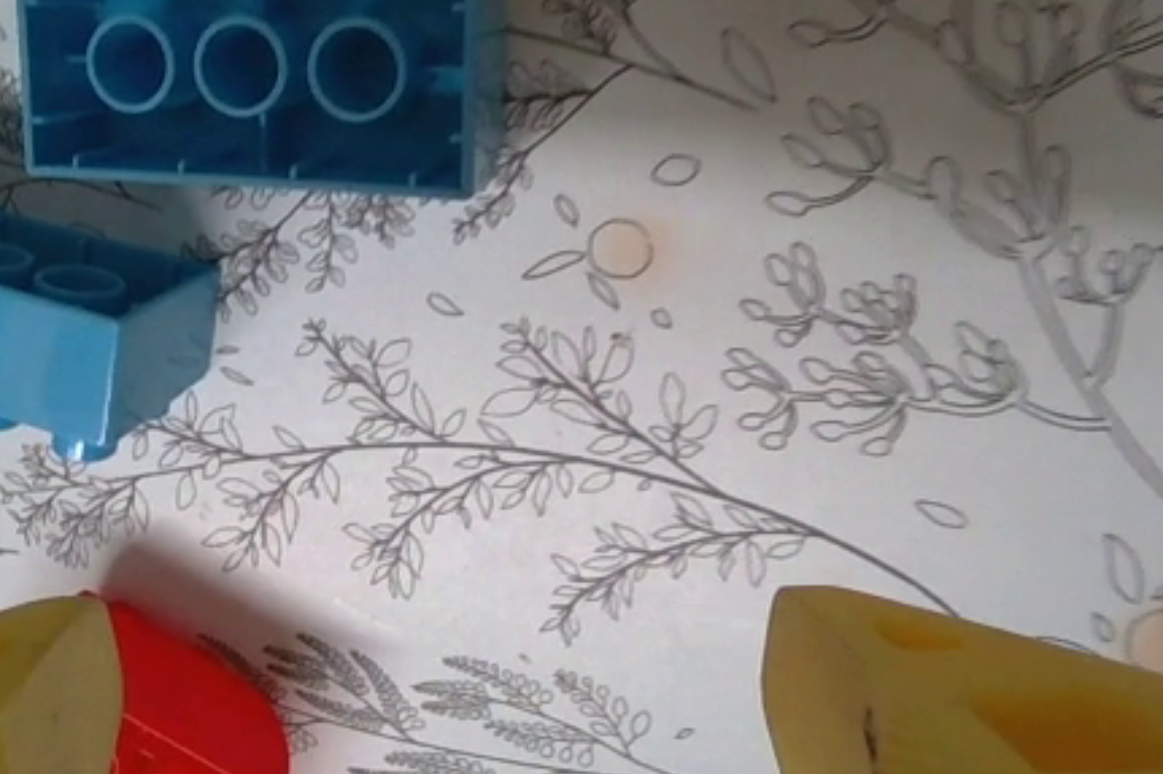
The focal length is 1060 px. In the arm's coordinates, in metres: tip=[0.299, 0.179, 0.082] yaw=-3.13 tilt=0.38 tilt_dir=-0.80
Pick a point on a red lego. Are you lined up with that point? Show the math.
Red lego: at (201, 751)
Spot straight below the gripper: (556, 399)
Gap right in the image ≈ -0.052 m
Gap up in the image ≈ -0.053 m
Image right, in the arm's axes = (cos(yaw), sin(yaw)) = (cos(-3.13), sin(-3.13)) = (-1.000, -0.012)
Image up, in the arm's axes = (-sin(yaw), cos(yaw)) = (0.012, -1.000)
Move = gap right × image right + gap up × image up = -0.052 × (-1.000, -0.012) + (-0.053) × (0.012, -1.000) = (0.051, 0.054) m
Goal = tip + move = (0.299, 0.179) + (0.051, 0.054) = (0.350, 0.233) m
Distance to move = √(0.051² + 0.054²) = 0.074 m
Lined up (within 0.02 m)? 0.074 ≥ 0.02, so no
